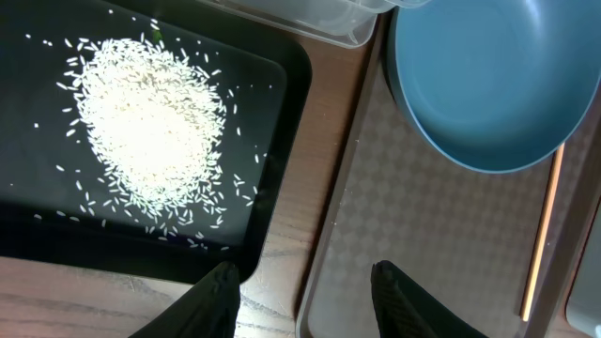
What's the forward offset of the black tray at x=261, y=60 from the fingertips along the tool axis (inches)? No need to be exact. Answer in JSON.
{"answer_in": 7}
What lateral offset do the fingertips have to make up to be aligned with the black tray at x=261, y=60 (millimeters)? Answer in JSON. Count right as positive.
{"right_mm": -32}
